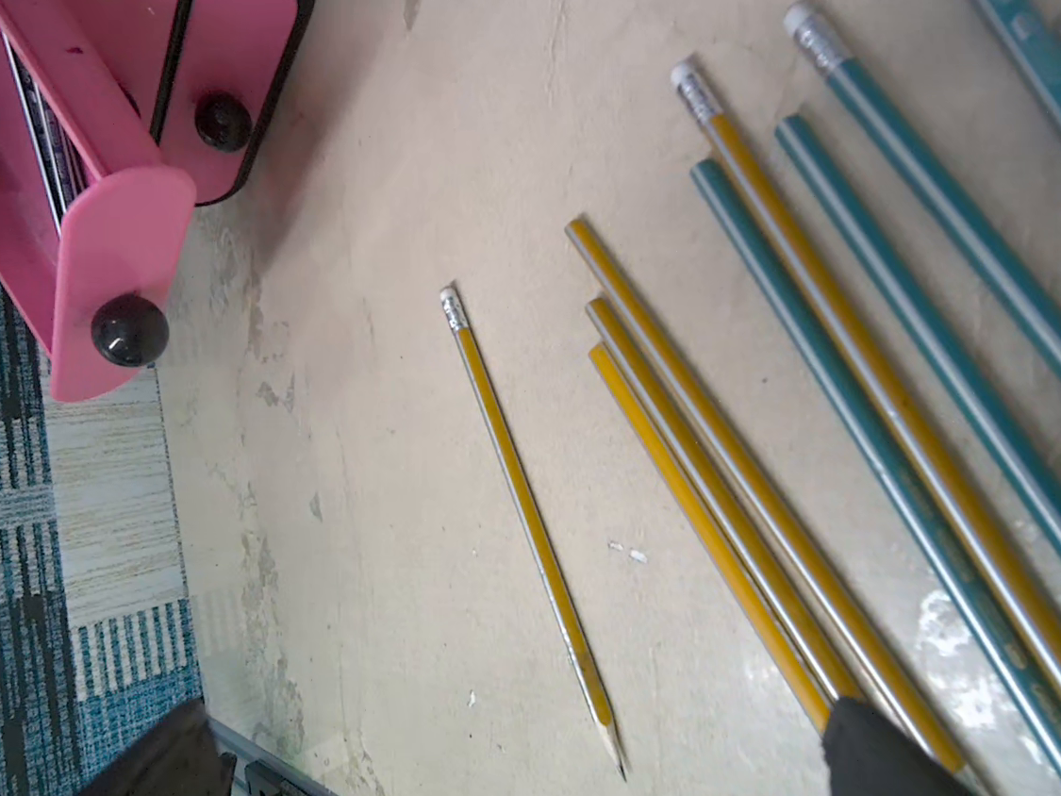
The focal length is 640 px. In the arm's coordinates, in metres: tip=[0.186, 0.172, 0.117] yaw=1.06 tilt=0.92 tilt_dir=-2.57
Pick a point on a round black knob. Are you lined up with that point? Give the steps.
Round black knob: pixel (131, 323)
Spot straight below the gripper: (826, 578)
Offset right in the picture ≈ -0.261 m
Offset up in the picture ≈ 0.059 m
Picture right, in the arm's axes = (cos(yaw), sin(yaw)) = (cos(1.06), sin(1.06)) = (0.489, 0.872)
Picture up, in the arm's axes = (-sin(yaw), cos(yaw)) = (-0.872, 0.489)
Move = offset right * picture right + offset up * picture up = -0.261 * (0.489, 0.872) + 0.059 * (-0.872, 0.489) = (-0.179, -0.199) m
New position = tip + move = (0.186, 0.172) + (-0.179, -0.199) = (0.007, -0.027) m
Distance to move = sqrt((-0.179)^2 + (-0.199)^2) = 0.268 m
Lined up (within 0.02 m)? 0.268 >= 0.02, so no
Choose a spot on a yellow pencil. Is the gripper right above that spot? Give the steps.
Yellow pencil: pixel (452, 300)
Spot straight below the gripper: (826, 578)
Offset right in the picture ≈ -0.158 m
Offset up in the picture ≈ 0.069 m
Picture right, in the arm's axes = (cos(yaw), sin(yaw)) = (cos(1.06), sin(1.06)) = (0.489, 0.872)
Picture up, in the arm's axes = (-sin(yaw), cos(yaw)) = (-0.872, 0.489)
Move = offset right * picture right + offset up * picture up = -0.158 * (0.489, 0.872) + 0.069 * (-0.872, 0.489) = (-0.137, -0.104) m
New position = tip + move = (0.186, 0.172) + (-0.137, -0.104) = (0.049, 0.068) m
Distance to move = sqrt((-0.137)^2 + (-0.104)^2) = 0.172 m
Lined up (within 0.02 m)? 0.172 >= 0.02, so no
